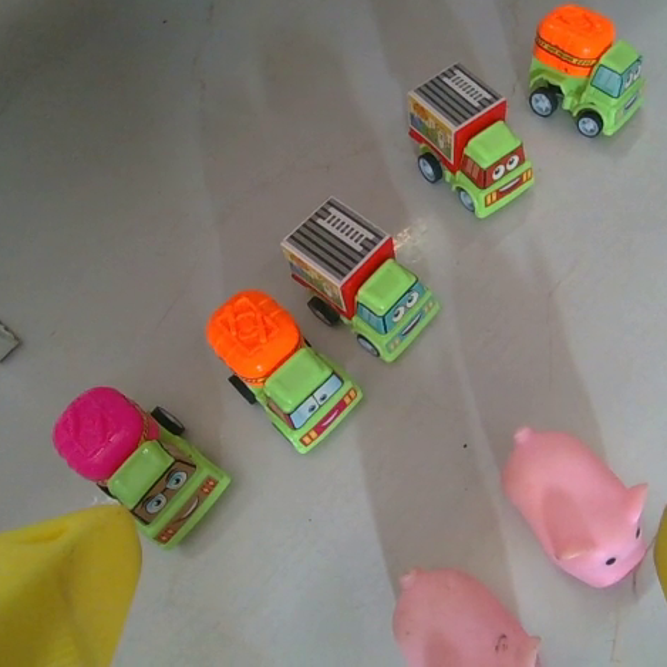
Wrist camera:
**Question:** Is the pink pig toy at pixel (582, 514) closer to the left or right edge of the photo?
**Answer:** right

**Question:** Lowering the maximum range of a depth filter until one of the orange-topped truck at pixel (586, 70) or the pink pig toy is dropped, which goes first?
**Answer:** the orange-topped truck

**Question:** Judging sizes from this photo as if everything were the same distance away, would you overestimate or underestimate the size of the pink pig toy relative to the orange-topped truck?
**Answer:** overestimate

